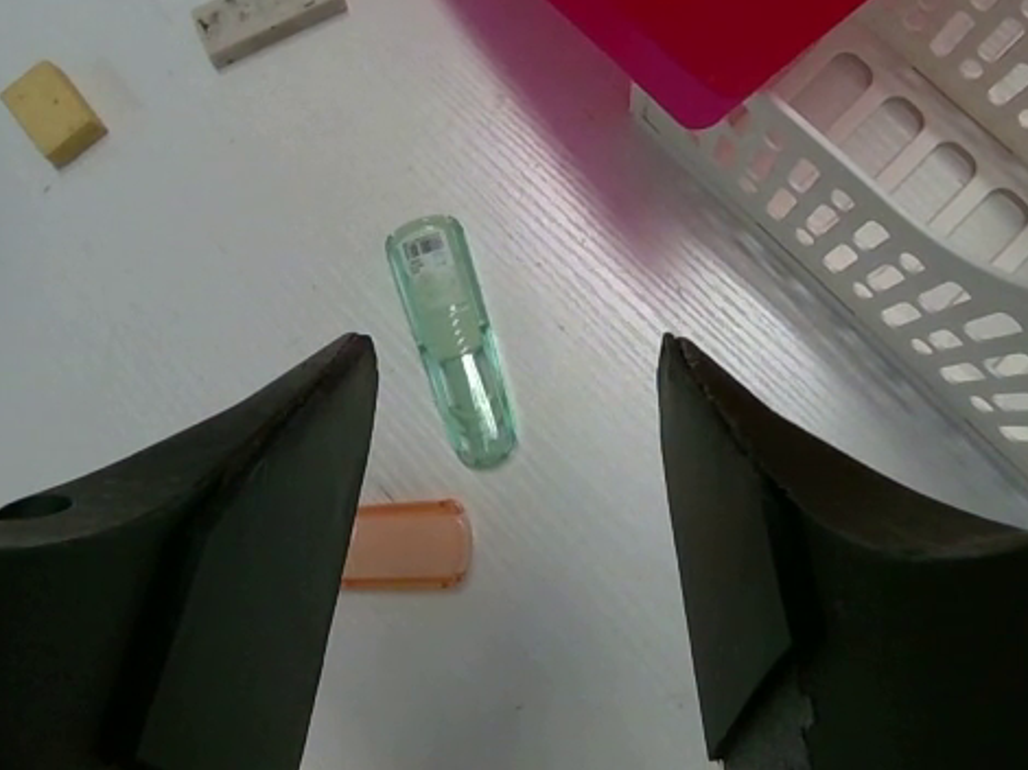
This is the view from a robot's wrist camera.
From the camera's view, is the claim 'the tan eraser at [42, 97] is not right of the grey eraser at [237, 25]' mistaken?
=> no
In image coordinates where x increases rightward, what sign, positive or negative, does the horizontal displacement from the tan eraser at [42, 97] to the grey eraser at [237, 25] have?
=> positive
